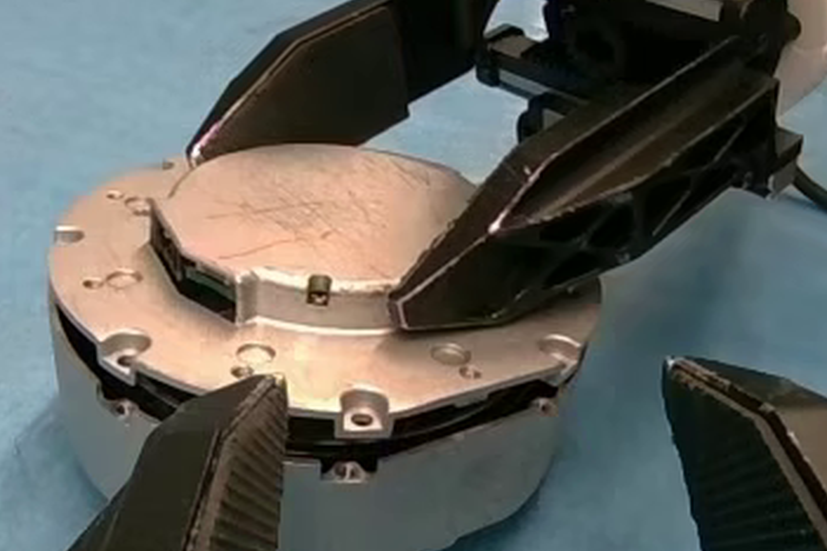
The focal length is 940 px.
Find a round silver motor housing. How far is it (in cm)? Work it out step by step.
Pixel: (260, 260)
Endpoints: (55, 360), (578, 360)
Span in pixels = 578 − 55 = 523 px
Physical span ≈ 7.7 cm
Distance from the camera = focal length × physical span / span in pixels = 940 × 7.7 / 523 = 13.8 cm
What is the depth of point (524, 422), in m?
0.136
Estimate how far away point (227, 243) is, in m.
0.136
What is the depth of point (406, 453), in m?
0.126
